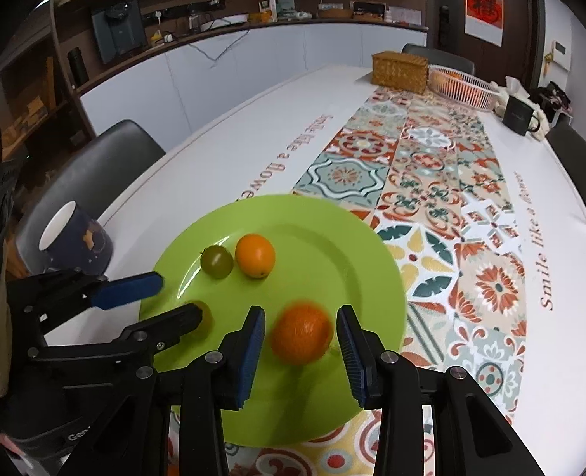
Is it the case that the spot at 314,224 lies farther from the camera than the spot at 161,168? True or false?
false
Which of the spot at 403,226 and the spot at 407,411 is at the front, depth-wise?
It looks like the spot at 407,411 is nearer.
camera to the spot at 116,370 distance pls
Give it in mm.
I'd estimate 71 mm.
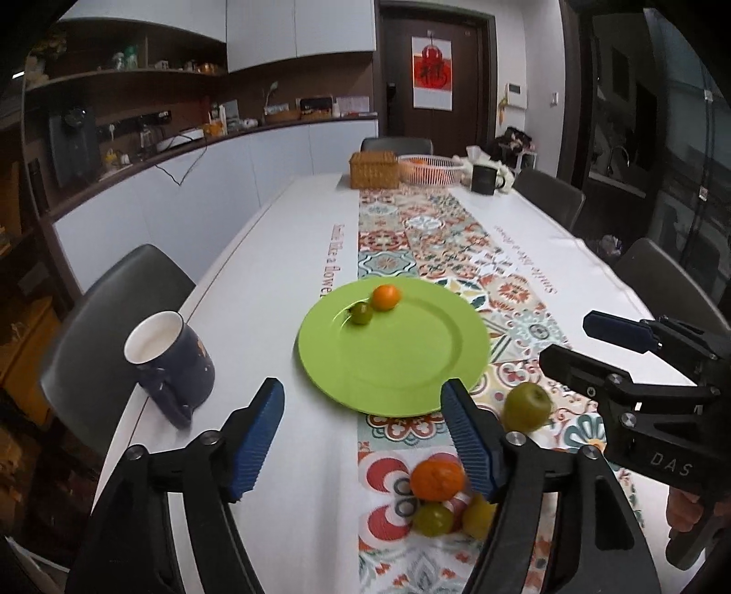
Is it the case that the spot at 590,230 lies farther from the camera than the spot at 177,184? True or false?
true
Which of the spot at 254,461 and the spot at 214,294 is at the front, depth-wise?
It looks like the spot at 254,461 is nearer.
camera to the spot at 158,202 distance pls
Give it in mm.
I'd estimate 821 mm.
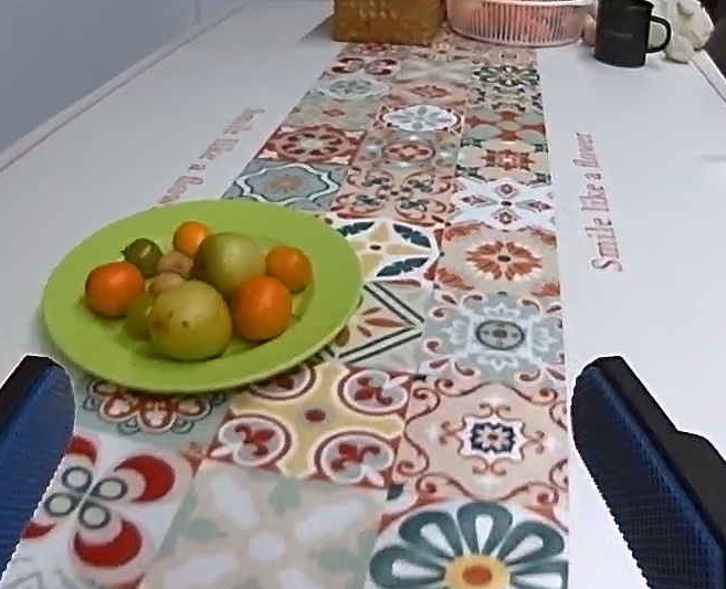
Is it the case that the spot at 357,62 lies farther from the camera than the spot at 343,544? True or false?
true
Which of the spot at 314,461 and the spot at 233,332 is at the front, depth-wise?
It looks like the spot at 314,461 is nearer.
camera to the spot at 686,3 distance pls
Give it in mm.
I'd estimate 968 mm.
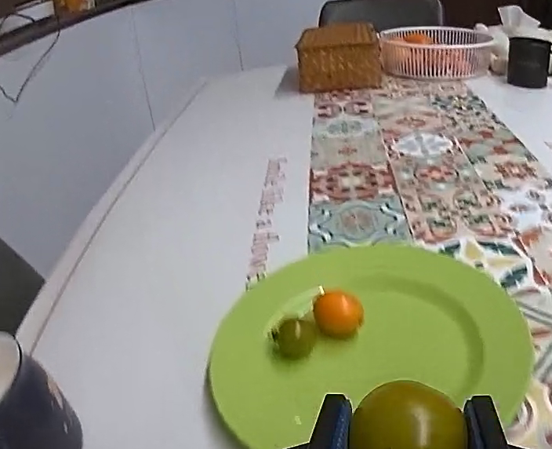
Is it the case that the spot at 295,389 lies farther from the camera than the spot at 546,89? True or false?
false
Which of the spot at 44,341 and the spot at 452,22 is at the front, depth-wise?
It looks like the spot at 44,341 is nearer.
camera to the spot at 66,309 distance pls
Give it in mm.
I'd estimate 446 mm.
